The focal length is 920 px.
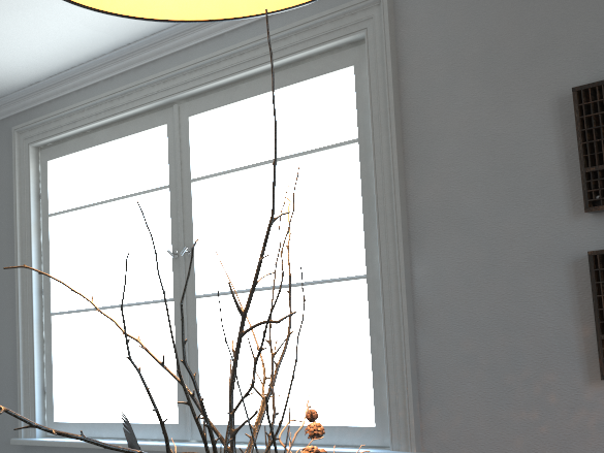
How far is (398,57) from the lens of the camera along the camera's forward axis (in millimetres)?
3644

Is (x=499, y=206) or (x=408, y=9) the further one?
(x=408, y=9)

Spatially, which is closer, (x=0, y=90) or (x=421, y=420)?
(x=421, y=420)

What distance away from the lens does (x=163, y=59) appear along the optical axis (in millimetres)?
4505

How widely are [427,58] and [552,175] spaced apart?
69 cm

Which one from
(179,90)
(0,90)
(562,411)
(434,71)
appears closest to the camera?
(562,411)

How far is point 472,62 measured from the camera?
3.44m

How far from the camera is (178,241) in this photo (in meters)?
4.39

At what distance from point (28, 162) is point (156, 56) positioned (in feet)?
3.77

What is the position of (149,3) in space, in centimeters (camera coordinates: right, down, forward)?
(-24, -34, 142)

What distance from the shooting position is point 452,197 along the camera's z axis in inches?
135

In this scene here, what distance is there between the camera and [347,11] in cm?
378

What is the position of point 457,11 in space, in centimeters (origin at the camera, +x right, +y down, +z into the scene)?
(57, -79, 350)

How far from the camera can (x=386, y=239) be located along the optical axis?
3579 millimetres

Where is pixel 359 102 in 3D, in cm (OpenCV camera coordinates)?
(23, -50, 379)

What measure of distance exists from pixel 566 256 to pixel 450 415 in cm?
71

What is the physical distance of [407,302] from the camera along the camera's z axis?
3.48 meters

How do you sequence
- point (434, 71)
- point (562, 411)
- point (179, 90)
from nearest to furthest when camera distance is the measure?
point (562, 411) < point (434, 71) < point (179, 90)

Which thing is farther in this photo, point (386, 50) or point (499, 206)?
point (386, 50)

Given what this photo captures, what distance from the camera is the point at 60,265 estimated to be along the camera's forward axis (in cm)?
520

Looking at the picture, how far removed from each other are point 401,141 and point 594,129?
77 cm

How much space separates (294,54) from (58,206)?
1991mm

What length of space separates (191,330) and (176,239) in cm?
45
